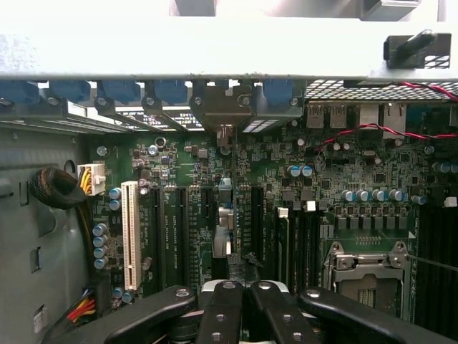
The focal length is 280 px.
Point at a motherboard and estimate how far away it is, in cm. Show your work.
Pixel: (317, 211)
Edges: (93, 201), (419, 214)
Size in pixels = √((419 − 93)² + (214 − 201)²) = 326 px
Actual size ≈ 27.4 cm
Depth = focal length × actual size ÷ size in pixels = 280 × 27.4 ÷ 326 = 23.5 cm
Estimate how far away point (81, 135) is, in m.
0.221
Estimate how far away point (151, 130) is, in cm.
22.4
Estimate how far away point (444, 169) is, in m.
0.229
